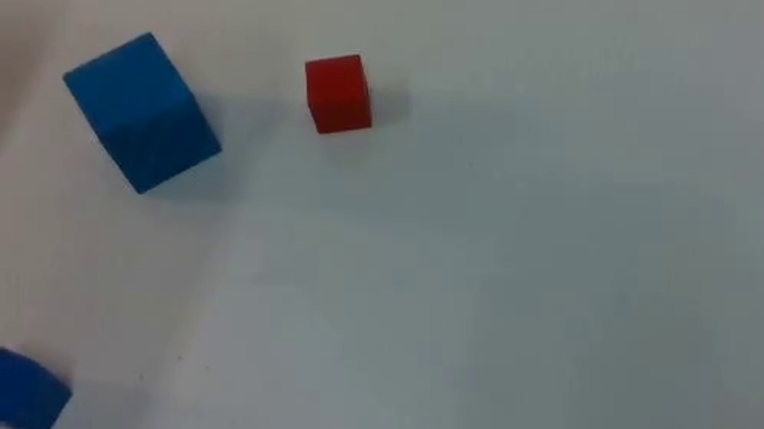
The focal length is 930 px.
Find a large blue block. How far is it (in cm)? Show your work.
Pixel: (141, 111)
Endpoints: (99, 138), (188, 87)
Span in pixels = √((188 − 99)² + (138 − 87)²) = 103 px
Actual span ≈ 4.9 cm
Distance = focal length × actual span / span in pixels = 930 × 4.9 / 103 = 44.2 cm
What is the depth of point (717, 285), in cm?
45.6
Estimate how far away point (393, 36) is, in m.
0.541
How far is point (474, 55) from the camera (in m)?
0.532
